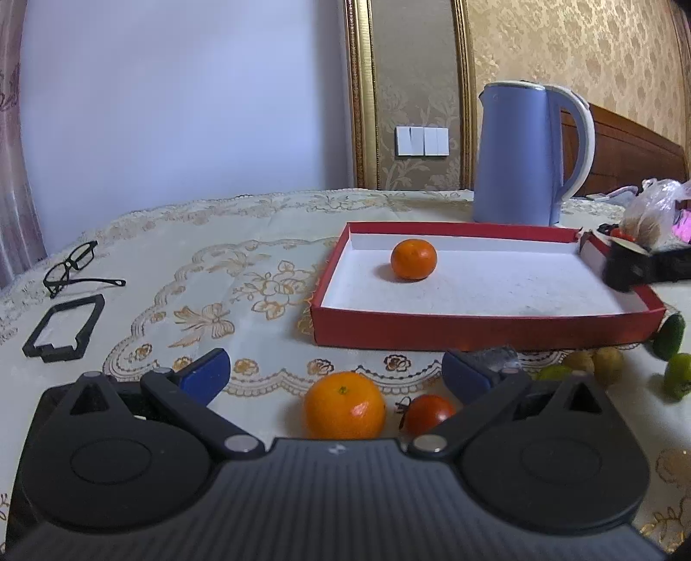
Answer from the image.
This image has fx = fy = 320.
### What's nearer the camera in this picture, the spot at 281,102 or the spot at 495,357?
the spot at 495,357

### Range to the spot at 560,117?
about 0.342 meters

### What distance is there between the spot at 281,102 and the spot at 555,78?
about 1.069 meters

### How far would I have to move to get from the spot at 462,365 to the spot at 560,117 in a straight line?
about 0.445 meters

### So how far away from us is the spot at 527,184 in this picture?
about 0.388 meters

